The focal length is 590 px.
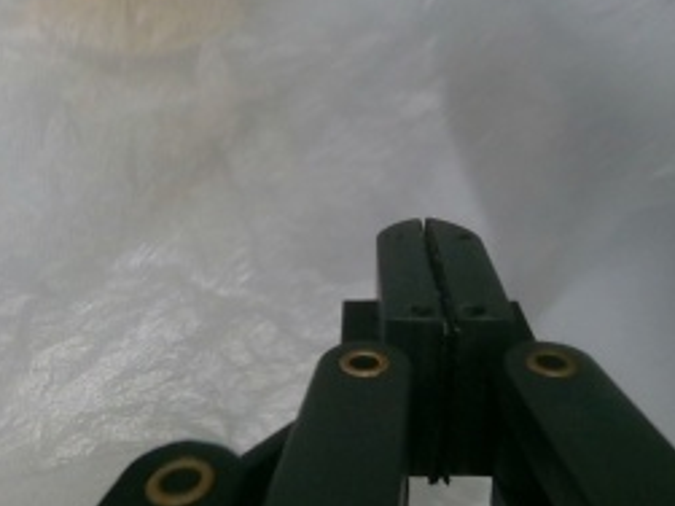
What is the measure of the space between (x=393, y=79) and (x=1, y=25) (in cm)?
14.2

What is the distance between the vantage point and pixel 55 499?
0.428 ft

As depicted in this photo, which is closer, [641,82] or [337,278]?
[337,278]

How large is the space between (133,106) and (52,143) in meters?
0.03

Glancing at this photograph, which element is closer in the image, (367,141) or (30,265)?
(30,265)

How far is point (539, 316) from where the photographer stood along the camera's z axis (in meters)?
0.16

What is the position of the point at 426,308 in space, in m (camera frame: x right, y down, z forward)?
(0.013, 0.008, 0.083)

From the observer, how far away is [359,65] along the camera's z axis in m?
0.21

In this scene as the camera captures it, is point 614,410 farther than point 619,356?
No

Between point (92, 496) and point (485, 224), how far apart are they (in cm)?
12.7

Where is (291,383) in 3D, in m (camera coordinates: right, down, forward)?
(-0.011, 0.032, 0.147)

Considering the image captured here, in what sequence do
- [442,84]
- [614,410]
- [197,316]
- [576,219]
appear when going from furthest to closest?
1. [442,84]
2. [576,219]
3. [197,316]
4. [614,410]

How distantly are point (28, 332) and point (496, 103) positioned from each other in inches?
6.51

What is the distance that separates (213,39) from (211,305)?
4.33 inches

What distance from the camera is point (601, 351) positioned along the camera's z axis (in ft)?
0.52

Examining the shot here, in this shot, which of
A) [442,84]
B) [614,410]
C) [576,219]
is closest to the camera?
[614,410]

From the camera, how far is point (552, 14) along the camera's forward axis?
242mm

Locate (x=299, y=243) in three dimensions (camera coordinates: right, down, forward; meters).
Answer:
(-0.011, -0.003, 0.170)

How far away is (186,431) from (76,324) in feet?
0.14

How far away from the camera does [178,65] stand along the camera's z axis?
20.6 cm

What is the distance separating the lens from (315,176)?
184 millimetres

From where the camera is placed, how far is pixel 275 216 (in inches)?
6.90

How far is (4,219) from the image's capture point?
168 millimetres
